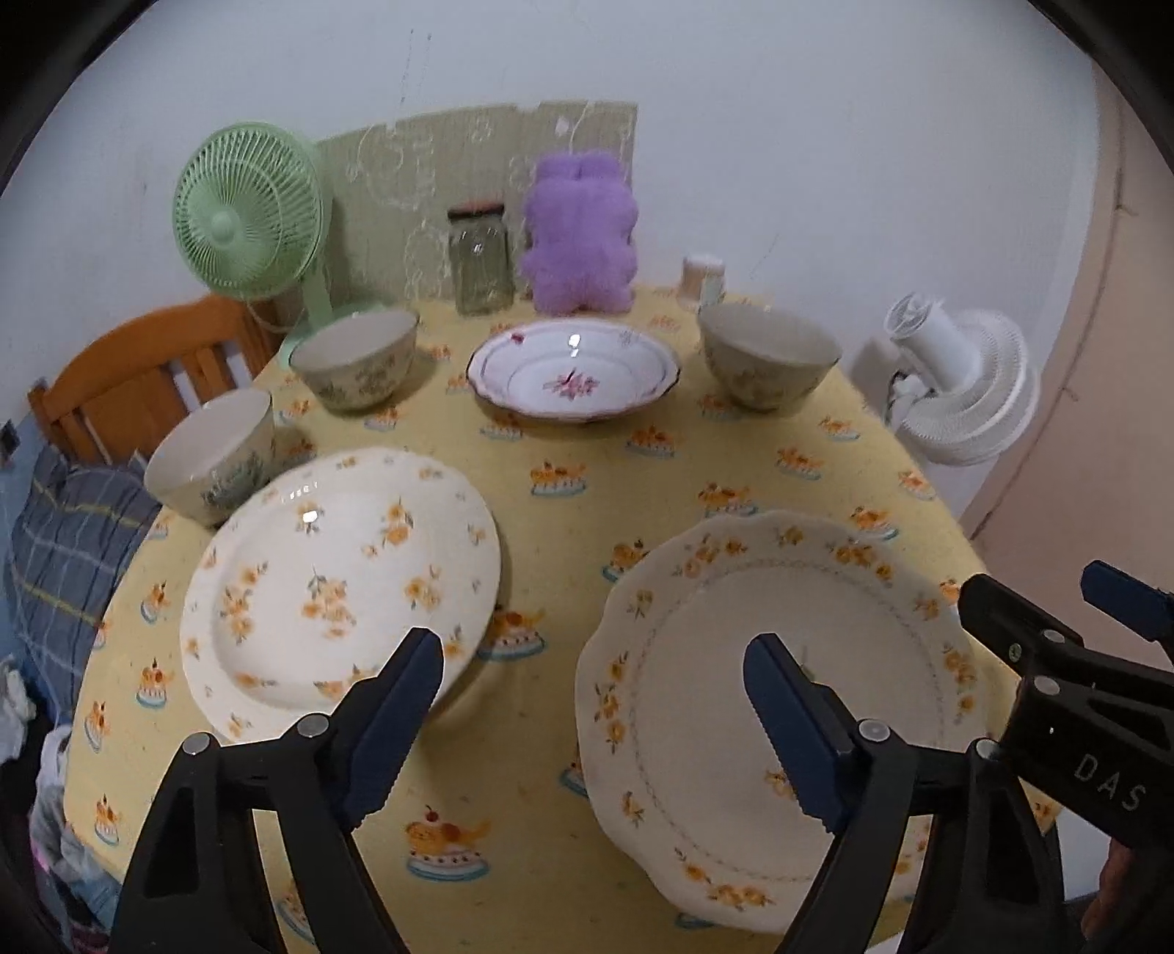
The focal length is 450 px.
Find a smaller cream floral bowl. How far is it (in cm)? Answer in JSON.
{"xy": [352, 362], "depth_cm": 29.9}
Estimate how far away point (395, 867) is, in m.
0.14
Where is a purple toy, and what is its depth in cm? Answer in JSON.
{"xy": [580, 207], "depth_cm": 43.4}
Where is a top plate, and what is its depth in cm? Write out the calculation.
Pixel: (560, 369)
Endpoints: (467, 369), (679, 369)
Size in pixels = 679 - 467 = 212 px
True size ~ 17.5 cm
Distance from the camera = focal length * true size / size in pixels = 450 * 17.5 / 212 = 37.1 cm
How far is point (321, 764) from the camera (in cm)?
6.1
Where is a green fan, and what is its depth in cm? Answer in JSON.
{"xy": [254, 249], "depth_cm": 29.9}
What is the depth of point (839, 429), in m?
0.36
